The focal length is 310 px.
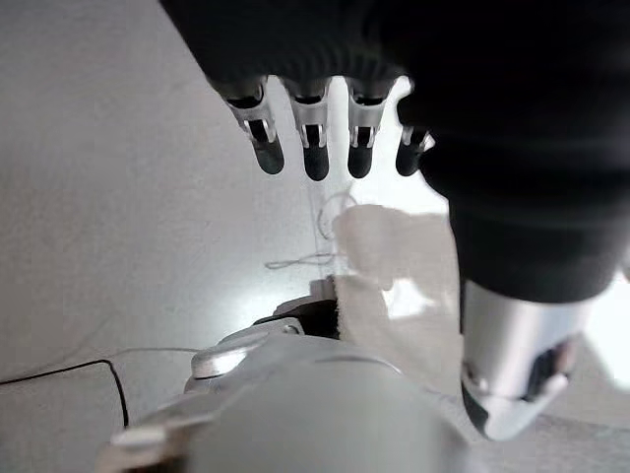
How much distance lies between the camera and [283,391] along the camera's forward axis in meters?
0.19

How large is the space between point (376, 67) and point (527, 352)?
0.07m

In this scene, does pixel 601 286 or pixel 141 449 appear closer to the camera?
pixel 601 286

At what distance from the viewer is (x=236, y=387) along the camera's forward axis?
0.18 meters

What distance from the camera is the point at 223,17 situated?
61 mm

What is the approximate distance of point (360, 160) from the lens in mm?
181

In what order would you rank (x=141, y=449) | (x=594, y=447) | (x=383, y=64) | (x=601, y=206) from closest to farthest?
(x=601, y=206), (x=383, y=64), (x=141, y=449), (x=594, y=447)

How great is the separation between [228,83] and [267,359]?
0.18 m

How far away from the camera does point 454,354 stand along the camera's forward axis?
274mm

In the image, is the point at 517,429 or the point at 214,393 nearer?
the point at 517,429

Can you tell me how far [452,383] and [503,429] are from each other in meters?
0.20

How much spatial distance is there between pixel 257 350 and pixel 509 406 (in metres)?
0.18

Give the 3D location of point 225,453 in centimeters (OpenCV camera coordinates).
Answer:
(-4.3, 8.9, 13.8)

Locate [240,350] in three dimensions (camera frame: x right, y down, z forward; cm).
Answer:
(-5.9, 7.0, 22.3)

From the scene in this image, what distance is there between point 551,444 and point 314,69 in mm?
324

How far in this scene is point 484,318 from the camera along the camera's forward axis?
0.239 ft

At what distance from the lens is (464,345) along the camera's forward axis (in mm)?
86

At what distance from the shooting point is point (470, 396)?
9.0cm

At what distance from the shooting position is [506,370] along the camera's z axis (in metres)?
0.08

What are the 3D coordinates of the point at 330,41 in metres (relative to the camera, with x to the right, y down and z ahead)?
(0.002, -0.043, 0.062)

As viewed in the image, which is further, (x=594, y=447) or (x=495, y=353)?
(x=594, y=447)

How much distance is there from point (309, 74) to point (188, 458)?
151 mm

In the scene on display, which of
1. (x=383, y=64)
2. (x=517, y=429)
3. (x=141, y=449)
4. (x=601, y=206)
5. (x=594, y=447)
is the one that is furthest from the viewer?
(x=594, y=447)
